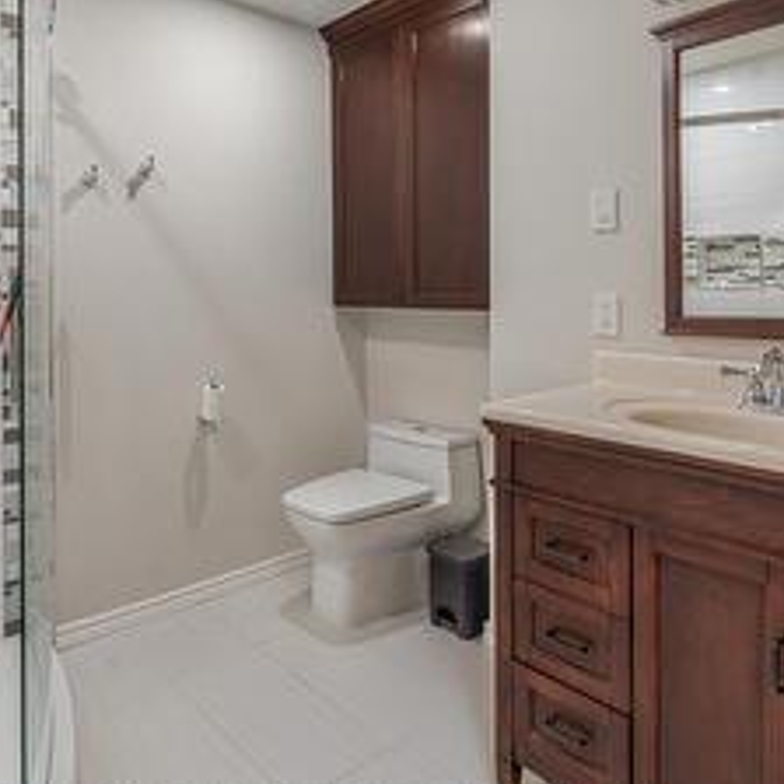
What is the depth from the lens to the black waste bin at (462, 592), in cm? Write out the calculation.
Edges: (461, 532), (461, 639)
True span parallel to the image plane ≈ 35.0 cm
Apparent span = 639 - 532 = 107 px
Focal length ≈ 680 px
Depth = focal length × true span / apparent span = 680 × 35.0 / 107 = 222.4 cm
